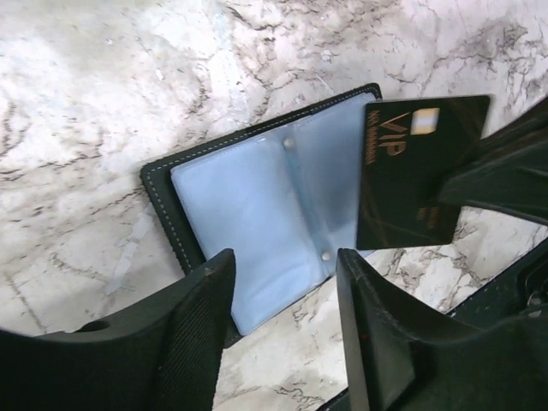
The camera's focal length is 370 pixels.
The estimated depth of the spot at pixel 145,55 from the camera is 17.6 centimeters.
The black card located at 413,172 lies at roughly 16.8 centimeters from the camera.
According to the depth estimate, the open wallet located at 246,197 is 19.4 centimeters from the camera.
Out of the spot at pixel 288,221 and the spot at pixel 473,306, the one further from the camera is the spot at pixel 473,306.
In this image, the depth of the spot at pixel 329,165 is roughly 21.6 centimeters.
